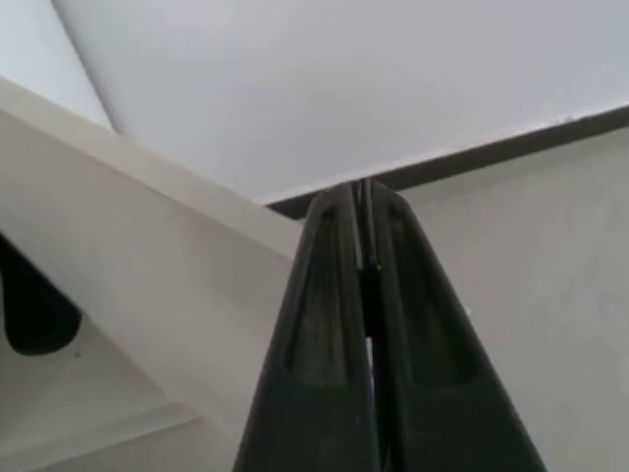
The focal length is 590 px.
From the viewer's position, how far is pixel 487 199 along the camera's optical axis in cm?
100.0

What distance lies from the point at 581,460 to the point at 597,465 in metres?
0.024

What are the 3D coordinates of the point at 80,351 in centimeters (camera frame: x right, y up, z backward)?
(-32.4, -16.0, -81.8)

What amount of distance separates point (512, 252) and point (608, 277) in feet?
0.519

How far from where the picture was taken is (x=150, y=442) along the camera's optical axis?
0.878 metres

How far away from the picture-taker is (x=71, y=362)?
809 mm

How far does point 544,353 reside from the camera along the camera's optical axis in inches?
35.90

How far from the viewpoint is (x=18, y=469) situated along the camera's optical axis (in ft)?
2.824

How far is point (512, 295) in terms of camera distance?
37.04 inches

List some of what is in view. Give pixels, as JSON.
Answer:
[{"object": "door", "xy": [67, 219]}]

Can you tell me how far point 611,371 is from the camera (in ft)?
2.962

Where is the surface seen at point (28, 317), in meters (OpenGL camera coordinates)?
(-0.289, -0.082, -0.596)

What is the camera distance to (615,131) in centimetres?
104.2

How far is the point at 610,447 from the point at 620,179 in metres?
0.445
